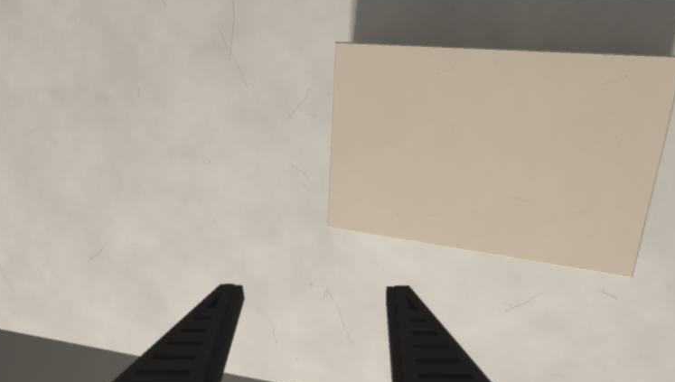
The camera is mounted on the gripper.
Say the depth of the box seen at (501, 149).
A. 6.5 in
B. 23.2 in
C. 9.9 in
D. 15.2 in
C
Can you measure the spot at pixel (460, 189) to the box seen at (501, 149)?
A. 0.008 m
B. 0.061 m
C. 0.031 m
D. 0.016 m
C
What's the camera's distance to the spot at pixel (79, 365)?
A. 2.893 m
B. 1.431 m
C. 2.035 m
B
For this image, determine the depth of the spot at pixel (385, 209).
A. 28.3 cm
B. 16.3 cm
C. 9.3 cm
A
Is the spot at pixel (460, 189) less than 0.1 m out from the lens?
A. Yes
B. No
B
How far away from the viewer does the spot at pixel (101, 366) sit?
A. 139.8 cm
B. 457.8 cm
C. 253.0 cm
A
